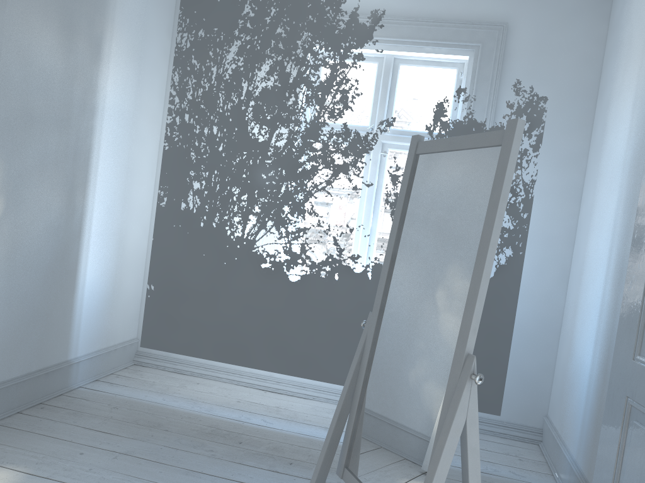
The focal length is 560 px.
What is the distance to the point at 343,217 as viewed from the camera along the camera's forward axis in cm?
380

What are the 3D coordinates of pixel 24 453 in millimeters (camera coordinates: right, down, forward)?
(-1300, 882, 2435)

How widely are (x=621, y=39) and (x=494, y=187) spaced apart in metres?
2.22

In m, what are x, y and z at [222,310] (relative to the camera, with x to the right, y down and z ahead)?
(-0.60, 0.35, 3.31)

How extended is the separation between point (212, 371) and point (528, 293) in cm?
215

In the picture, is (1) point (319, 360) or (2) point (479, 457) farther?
(1) point (319, 360)

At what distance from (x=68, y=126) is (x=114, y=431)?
1.61 meters

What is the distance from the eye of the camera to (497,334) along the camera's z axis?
299 centimetres

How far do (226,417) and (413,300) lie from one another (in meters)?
1.91

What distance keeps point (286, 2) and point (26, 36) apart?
137 cm

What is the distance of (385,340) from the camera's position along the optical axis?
174 cm

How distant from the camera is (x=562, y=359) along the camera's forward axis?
327 cm

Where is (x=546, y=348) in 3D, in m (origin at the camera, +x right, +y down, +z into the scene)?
(1.38, 0.59, 3.44)

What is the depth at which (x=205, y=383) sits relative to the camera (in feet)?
12.2

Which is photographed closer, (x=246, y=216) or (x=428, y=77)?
(x=246, y=216)

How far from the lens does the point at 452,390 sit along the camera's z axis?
140 centimetres

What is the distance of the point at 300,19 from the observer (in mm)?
3169

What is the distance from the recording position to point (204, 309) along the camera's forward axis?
333cm

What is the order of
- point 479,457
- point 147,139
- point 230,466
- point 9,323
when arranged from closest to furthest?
point 479,457
point 230,466
point 9,323
point 147,139

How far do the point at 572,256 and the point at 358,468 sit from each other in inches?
89.0

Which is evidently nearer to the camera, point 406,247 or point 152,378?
point 406,247

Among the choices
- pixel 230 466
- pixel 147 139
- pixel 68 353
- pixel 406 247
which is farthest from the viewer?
pixel 147 139

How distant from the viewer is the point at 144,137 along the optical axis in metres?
3.73
